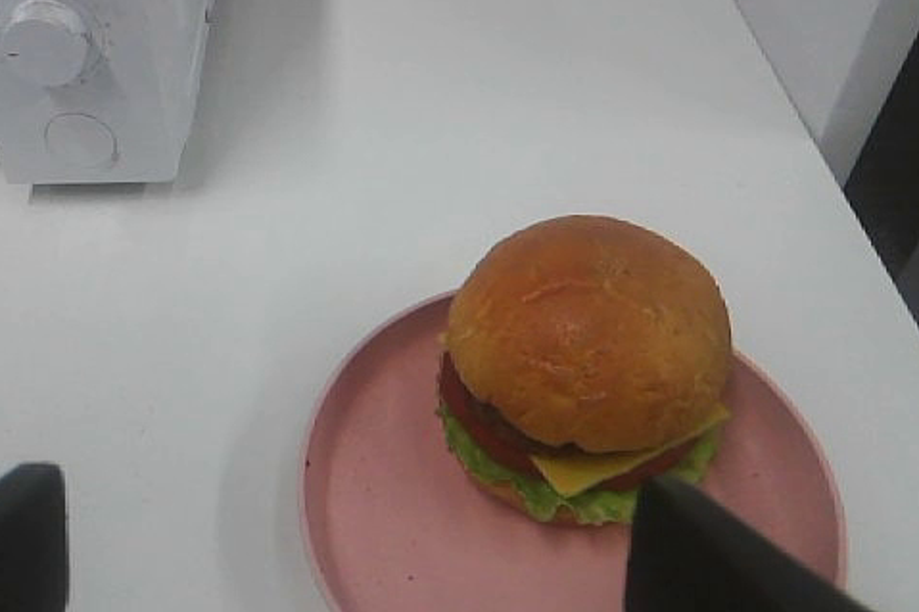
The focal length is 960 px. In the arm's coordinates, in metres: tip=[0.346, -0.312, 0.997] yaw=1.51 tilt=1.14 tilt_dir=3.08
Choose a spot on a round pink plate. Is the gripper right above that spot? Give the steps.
Round pink plate: pixel (396, 599)
Spot straight below the gripper: below the picture
Gap right in the picture: about 0.020 m
Gap up in the picture: about 0.105 m
Picture right, in the arm's axes = (cos(yaw), sin(yaw)) = (cos(1.51), sin(1.51)) = (0.061, 0.998)
Picture up, in the arm's axes = (-sin(yaw), cos(yaw)) = (-0.998, 0.061)
Move = gap right * picture right + gap up * picture up = 0.020 * (0.061, 0.998) + 0.105 * (-0.998, 0.061) = (-0.104, 0.026) m
New position = tip + move = (0.346, -0.312) + (-0.104, 0.026) = (0.242, -0.286) m
Length of the move = sqrt((-0.104)^2 + 0.026^2) = 0.107 m
Lined up (within 0.02 m)? 0.107 >= 0.02, so no
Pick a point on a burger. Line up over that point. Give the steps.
Burger: pixel (588, 361)
Spot straight below the gripper: below the picture
Gap right in the picture: about 0.085 m
Gap up in the picture: about 0.152 m
Picture right, in the arm's axes = (cos(yaw), sin(yaw)) = (cos(1.51), sin(1.51)) = (0.061, 0.998)
Picture up, in the arm's axes = (-sin(yaw), cos(yaw)) = (-0.998, 0.061)
Move = gap right * picture right + gap up * picture up = 0.085 * (0.061, 0.998) + 0.152 * (-0.998, 0.061) = (-0.147, 0.094) m
New position = tip + move = (0.346, -0.312) + (-0.147, 0.094) = (0.199, -0.218) m
Length of the move = sqrt((-0.147)^2 + 0.094^2) = 0.174 m
Lined up before the move (within 0.02 m)? 0.174 >= 0.02, so no
